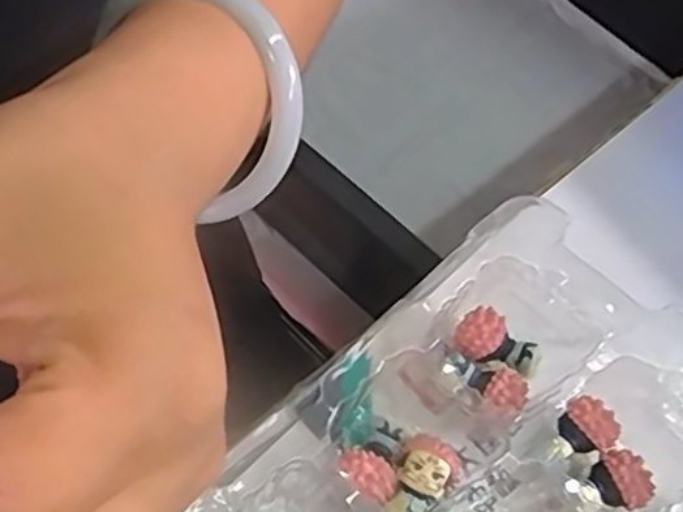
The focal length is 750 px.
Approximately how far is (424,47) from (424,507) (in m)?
0.599

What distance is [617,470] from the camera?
252 mm

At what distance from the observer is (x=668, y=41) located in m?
0.751

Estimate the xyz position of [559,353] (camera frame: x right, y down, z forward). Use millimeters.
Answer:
(82, 39, 298)

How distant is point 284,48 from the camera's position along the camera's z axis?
203mm

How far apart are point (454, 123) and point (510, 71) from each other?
66 mm

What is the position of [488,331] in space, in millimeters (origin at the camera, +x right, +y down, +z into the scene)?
(50, 28, 268)

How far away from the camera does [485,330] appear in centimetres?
26.8

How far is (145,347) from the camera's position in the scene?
3.98 inches

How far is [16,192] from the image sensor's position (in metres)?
0.113

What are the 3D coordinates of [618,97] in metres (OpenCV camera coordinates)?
(0.258, -0.146, 0.773)

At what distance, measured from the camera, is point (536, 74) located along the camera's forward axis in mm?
726

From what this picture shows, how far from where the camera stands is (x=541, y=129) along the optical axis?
708 millimetres

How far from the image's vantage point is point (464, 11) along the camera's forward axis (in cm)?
76.4
